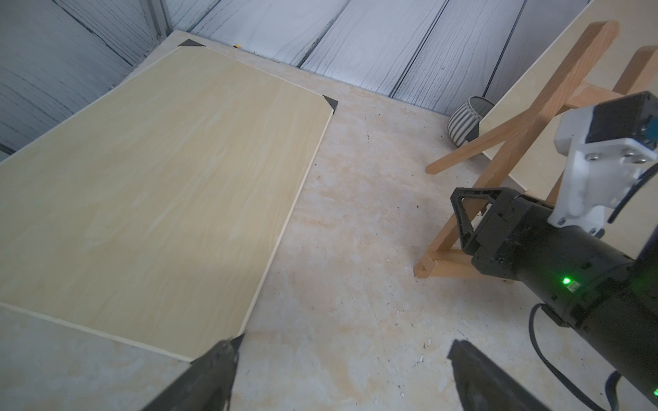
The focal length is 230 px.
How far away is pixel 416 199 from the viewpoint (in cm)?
38.1

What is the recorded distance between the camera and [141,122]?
1.005 ft

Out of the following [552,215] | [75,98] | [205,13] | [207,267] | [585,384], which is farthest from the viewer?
[205,13]

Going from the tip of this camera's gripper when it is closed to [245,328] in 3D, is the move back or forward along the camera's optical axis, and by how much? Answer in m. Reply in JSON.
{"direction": "forward", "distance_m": 0.127}

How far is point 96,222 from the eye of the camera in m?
0.231

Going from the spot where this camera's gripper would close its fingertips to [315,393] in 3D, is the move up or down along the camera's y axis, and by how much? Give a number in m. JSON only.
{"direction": "down", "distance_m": 0.102}

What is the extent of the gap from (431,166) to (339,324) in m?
0.306

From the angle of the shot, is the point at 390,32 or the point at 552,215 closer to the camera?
the point at 552,215

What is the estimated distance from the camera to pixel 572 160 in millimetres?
167

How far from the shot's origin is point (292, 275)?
262 mm

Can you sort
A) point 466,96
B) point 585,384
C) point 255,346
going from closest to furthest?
point 255,346 < point 585,384 < point 466,96

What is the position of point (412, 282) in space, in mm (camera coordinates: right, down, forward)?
(99, 80, 300)

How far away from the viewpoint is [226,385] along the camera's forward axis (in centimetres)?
8.6

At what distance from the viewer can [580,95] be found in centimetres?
19.7

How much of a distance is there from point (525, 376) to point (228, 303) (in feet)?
1.166

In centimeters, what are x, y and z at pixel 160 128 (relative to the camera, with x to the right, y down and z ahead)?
(-23.8, -11.3, 31.0)

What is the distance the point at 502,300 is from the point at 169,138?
1.650ft

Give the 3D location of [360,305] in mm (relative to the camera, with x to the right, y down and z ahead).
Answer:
(28, 95, 266)

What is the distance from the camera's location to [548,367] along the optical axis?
0.951ft

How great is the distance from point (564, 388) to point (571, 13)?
614mm

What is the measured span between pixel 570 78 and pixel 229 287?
353mm

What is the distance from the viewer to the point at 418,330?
10.65 inches

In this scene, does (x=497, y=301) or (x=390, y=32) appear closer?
(x=497, y=301)

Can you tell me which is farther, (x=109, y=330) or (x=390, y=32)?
(x=390, y=32)

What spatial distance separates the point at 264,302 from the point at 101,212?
19.0cm

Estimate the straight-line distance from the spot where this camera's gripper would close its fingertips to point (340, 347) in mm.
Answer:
162

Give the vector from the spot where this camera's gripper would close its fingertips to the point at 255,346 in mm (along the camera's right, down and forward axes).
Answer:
(-77, 64, 122)
